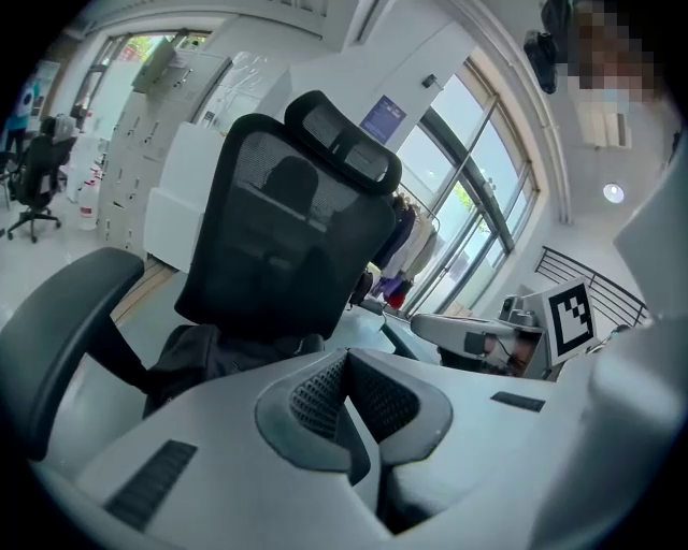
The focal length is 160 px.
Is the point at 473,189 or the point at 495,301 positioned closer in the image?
the point at 473,189

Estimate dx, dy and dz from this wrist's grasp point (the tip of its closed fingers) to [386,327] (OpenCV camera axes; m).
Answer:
(0.099, 0.097, 0.305)

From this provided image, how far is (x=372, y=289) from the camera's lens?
216.2 centimetres

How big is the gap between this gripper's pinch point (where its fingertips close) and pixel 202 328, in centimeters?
28.5

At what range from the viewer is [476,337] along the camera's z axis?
0.399 feet

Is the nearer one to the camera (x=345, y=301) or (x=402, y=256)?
(x=345, y=301)

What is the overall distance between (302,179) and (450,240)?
2723 mm

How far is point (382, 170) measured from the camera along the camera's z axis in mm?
439

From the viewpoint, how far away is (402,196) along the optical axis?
1526mm

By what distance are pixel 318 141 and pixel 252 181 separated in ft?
0.639

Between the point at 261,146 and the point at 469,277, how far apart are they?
3606 mm

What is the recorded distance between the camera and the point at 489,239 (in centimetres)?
259.7

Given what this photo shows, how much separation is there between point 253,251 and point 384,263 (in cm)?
133.0

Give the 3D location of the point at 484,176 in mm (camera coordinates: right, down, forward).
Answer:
(2277, -1564, 1984)

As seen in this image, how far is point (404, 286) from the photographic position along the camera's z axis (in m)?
1.973

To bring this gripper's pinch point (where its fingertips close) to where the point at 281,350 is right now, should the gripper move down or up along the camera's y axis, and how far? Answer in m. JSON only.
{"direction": "down", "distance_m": 0.166}

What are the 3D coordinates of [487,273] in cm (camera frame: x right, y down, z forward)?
(315.6, 5.4, 298.1)

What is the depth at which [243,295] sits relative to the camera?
1.261 ft

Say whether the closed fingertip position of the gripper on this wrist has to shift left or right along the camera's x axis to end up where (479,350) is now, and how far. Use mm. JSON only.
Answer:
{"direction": "right", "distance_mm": 117}

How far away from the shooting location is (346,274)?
19.96 inches

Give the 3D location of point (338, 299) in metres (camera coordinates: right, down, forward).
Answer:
(-0.027, 0.091, 0.518)

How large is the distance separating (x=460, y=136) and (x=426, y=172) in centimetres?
88.7

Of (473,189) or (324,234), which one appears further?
(473,189)

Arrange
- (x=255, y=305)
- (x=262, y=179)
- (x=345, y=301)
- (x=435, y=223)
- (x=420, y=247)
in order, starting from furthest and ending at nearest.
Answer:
(x=435, y=223), (x=420, y=247), (x=345, y=301), (x=255, y=305), (x=262, y=179)

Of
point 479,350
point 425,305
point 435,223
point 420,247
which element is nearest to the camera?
point 479,350

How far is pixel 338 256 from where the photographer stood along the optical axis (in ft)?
1.562

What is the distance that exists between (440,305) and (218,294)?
346.8 centimetres
